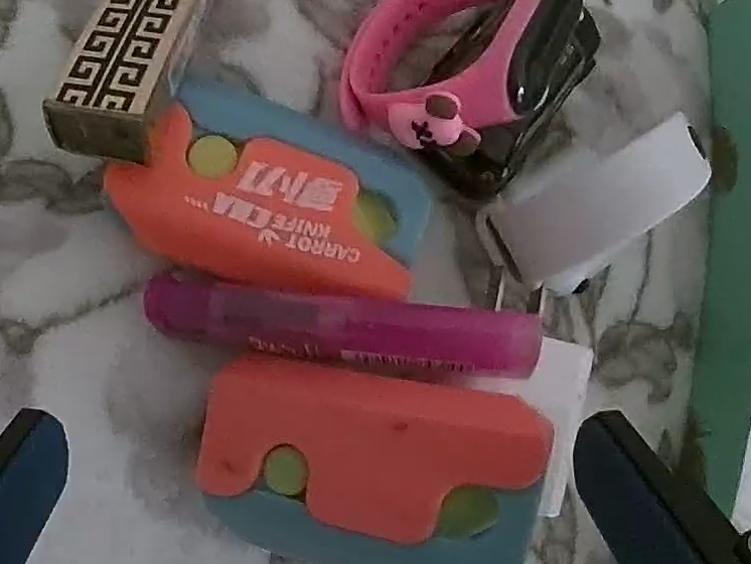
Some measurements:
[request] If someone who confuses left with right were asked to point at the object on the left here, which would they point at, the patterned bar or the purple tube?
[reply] the purple tube
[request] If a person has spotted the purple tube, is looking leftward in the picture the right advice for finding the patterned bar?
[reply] yes
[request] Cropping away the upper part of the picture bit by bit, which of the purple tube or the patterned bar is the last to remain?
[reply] the purple tube
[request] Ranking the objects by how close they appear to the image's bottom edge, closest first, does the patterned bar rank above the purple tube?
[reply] no
